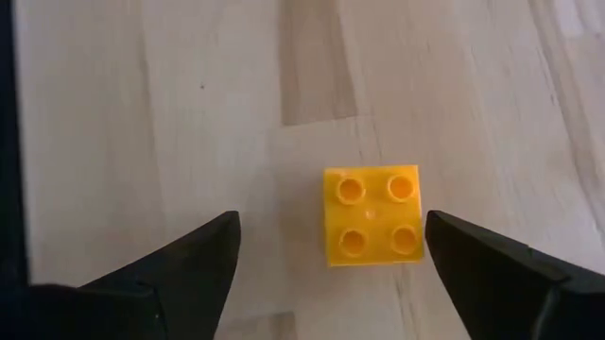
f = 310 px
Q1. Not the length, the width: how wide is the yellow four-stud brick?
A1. Around 3.1 centimeters

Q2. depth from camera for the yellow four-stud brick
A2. Around 9.8 centimeters

